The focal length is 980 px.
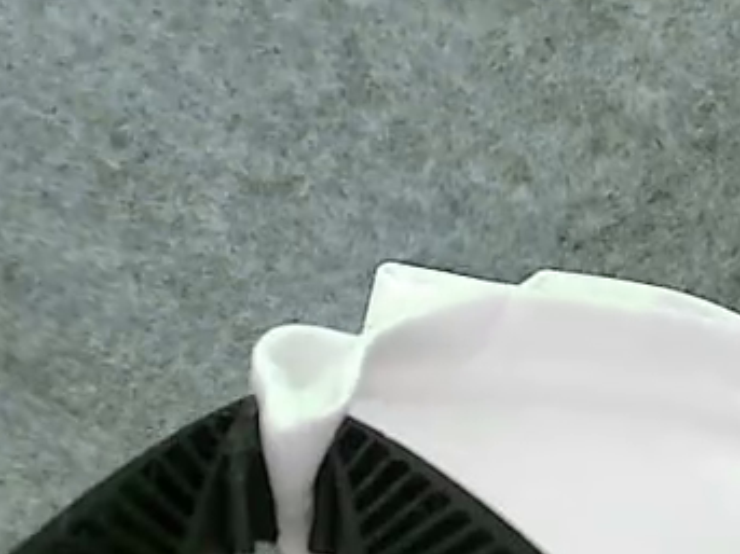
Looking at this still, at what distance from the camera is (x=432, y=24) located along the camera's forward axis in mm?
174

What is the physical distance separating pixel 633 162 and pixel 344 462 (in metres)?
0.092

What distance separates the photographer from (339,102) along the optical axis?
0.573 feet

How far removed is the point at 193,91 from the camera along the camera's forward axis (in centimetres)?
17.2

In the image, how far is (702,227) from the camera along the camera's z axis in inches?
7.40

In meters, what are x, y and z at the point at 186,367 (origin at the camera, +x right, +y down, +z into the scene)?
(-0.034, 0.017, 0.184)

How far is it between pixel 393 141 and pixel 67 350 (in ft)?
0.234

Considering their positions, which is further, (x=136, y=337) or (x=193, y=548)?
(x=136, y=337)

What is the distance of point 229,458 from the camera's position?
118 mm

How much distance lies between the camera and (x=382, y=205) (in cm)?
18.0

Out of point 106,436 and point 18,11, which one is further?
point 106,436

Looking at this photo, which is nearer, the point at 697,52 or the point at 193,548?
the point at 193,548

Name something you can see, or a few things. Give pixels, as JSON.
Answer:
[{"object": "white shirt", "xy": [633, 440]}]

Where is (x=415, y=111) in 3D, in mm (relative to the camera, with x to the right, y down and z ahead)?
(8, -30, 177)

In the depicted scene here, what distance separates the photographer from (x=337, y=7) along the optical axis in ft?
0.561

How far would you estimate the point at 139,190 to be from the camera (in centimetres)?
17.5

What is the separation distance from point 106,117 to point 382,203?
0.052 meters

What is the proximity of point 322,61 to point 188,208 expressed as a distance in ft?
0.118
